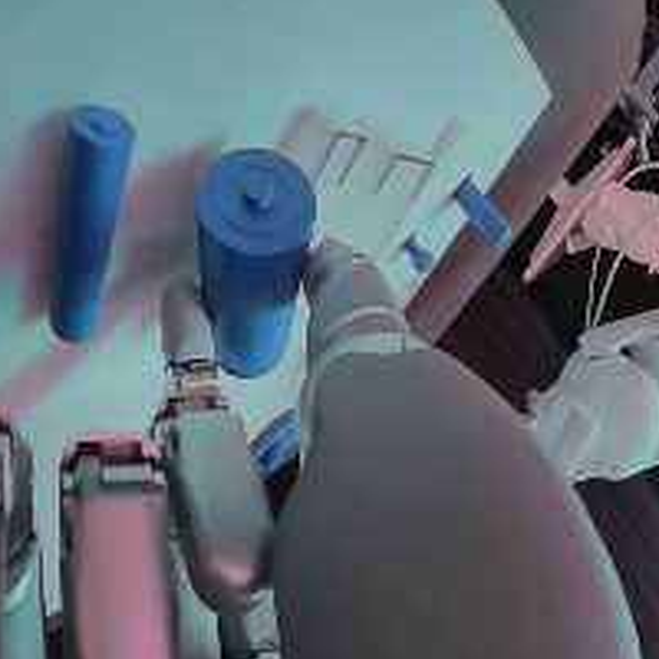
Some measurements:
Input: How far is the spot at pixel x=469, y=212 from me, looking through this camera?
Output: Roughly 28.1 centimeters from the viewpoint.
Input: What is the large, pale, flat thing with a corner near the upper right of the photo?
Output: It is a tabletop or similar flat work surface.
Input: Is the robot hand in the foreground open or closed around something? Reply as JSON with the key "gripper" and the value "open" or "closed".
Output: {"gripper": "closed"}
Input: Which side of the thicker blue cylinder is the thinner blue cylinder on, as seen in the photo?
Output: On its left
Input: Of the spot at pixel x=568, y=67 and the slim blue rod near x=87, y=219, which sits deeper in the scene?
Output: The more distant is the spot at pixel x=568, y=67.
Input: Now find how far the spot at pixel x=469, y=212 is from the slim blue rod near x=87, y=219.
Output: approx 24.5 centimeters
